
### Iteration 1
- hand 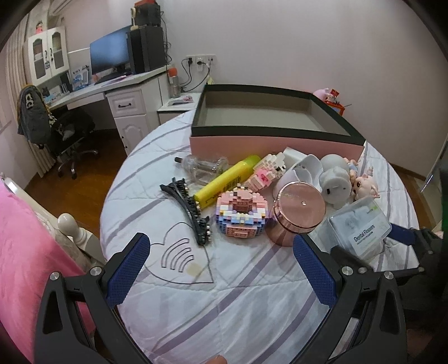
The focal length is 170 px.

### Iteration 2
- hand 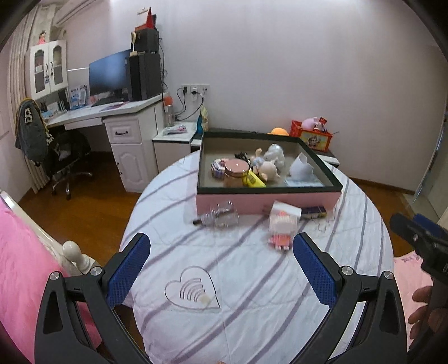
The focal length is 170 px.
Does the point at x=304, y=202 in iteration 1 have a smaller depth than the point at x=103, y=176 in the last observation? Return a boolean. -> true
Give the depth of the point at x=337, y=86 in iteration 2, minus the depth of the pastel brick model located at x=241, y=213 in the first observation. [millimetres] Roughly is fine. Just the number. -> 916
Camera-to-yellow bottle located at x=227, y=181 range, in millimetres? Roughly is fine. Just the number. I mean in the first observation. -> 193
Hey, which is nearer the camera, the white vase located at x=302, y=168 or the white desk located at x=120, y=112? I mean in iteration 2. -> white vase
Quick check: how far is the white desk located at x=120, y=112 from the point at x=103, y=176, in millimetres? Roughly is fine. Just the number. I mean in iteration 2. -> 920
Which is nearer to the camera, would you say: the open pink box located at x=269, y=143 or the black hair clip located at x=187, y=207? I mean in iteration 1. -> black hair clip
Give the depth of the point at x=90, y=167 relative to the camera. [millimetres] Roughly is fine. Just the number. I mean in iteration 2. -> 1642
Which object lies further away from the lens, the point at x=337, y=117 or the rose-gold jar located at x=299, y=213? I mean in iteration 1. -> point at x=337, y=117
